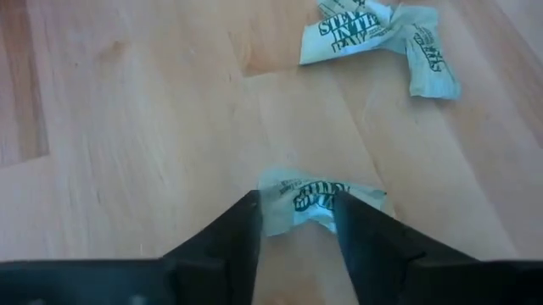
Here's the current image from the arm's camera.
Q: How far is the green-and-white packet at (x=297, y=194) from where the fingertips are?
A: 0.6 cm
